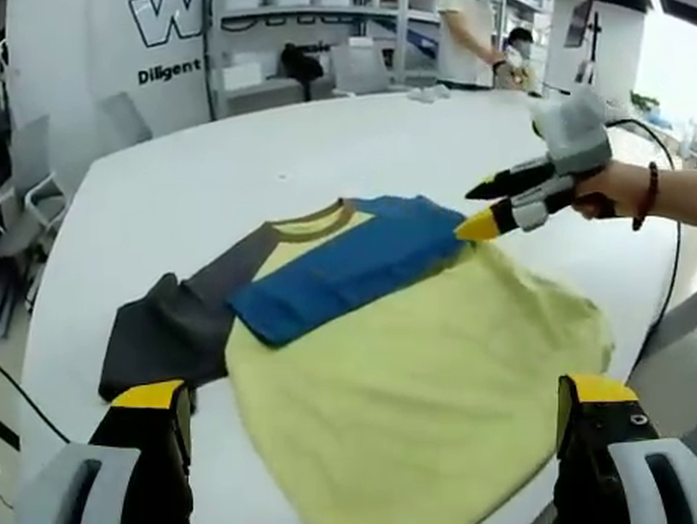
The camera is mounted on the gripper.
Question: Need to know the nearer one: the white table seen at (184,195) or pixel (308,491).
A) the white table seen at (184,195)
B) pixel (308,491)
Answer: B

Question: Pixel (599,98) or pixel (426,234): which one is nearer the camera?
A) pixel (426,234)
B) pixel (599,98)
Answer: B

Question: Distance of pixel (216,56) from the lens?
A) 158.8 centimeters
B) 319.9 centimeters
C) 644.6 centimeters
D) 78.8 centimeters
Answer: A

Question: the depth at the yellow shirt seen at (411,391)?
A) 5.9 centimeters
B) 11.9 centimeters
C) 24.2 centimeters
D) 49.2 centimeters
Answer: C

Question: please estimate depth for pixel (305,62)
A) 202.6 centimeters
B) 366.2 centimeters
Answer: A

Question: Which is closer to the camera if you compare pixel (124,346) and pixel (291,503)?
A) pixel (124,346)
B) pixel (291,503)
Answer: B

